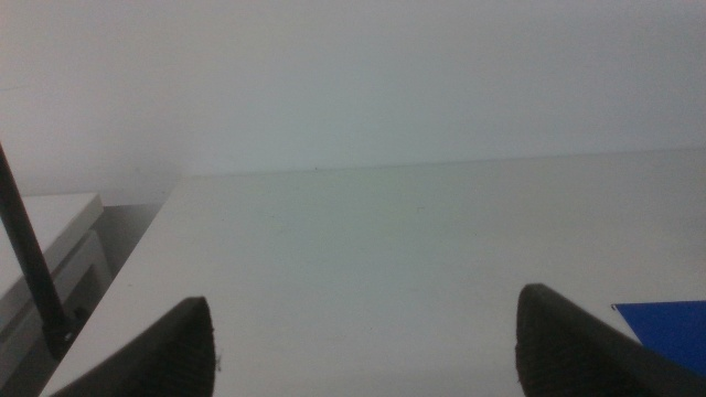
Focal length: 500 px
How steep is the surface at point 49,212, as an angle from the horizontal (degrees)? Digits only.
1

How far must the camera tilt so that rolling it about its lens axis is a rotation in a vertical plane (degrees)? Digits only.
25

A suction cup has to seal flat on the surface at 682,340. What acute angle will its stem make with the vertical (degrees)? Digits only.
2

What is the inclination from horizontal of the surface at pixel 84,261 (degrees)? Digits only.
87

